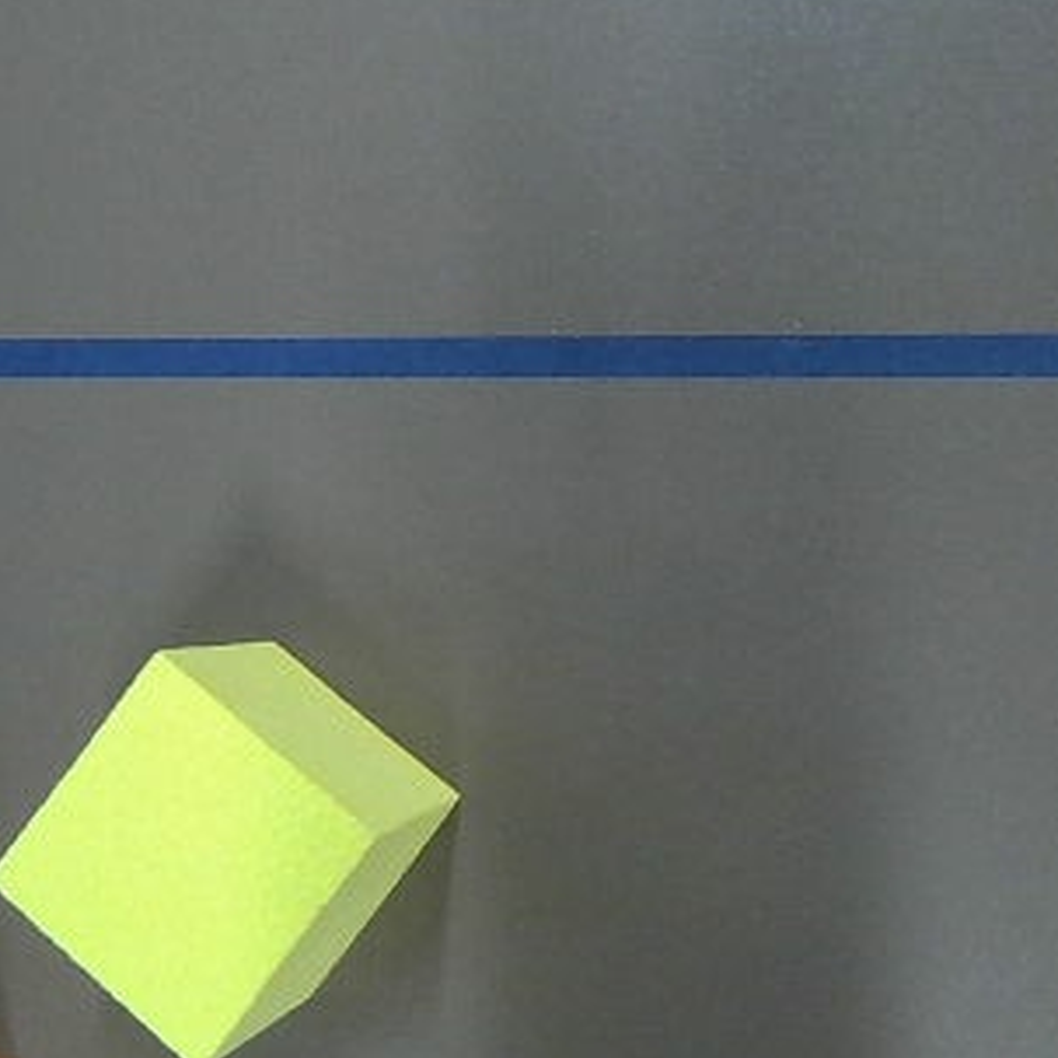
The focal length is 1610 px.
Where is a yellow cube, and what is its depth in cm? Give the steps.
Pixel: (239, 818)
Opposite edges: (105, 990), (335, 691)
Size in pixels = √((335 − 105)² + (990 − 691)²) = 377 px
Real size ≈ 8.2 cm
Depth = focal length × real size ÷ size in pixels = 1610 × 8.2 ÷ 377 = 35.0 cm
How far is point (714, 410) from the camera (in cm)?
37.9
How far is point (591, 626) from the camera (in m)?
0.380
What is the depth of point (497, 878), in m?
0.378
